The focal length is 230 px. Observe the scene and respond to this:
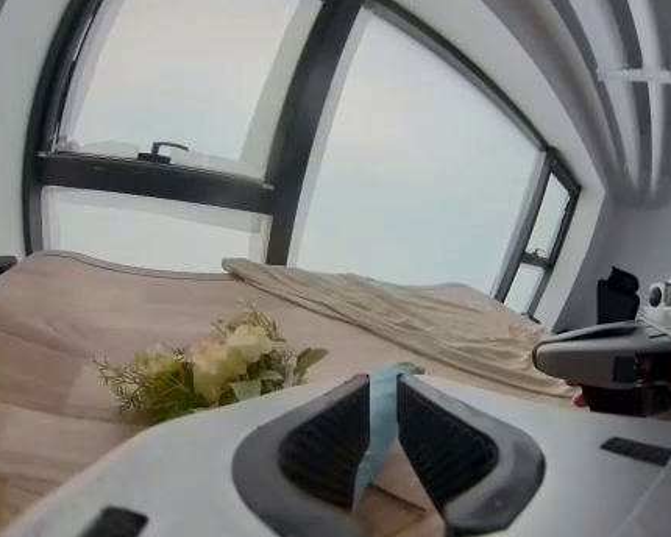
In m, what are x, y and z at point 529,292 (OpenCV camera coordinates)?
(2.049, 0.282, 1.980)

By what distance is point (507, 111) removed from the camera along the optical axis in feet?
3.23

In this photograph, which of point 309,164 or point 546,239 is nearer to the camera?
point 309,164

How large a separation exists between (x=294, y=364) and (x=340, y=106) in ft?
2.95

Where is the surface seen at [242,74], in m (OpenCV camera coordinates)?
(-0.343, -0.646, 0.655)

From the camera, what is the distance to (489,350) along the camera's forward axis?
0.41 metres

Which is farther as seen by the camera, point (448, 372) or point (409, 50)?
point (409, 50)

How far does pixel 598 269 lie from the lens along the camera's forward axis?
2028 millimetres

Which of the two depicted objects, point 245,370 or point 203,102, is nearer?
point 245,370

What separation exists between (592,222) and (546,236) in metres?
0.59

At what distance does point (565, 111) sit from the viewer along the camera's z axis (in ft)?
2.42

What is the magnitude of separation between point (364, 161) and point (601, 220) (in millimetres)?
2744

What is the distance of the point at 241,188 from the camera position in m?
0.75

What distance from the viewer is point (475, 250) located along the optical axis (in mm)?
1367

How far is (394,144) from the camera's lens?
3.011 feet

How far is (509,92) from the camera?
0.88 meters

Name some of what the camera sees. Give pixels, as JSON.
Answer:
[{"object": "umbrella", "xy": [378, 417]}]

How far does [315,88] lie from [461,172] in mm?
865
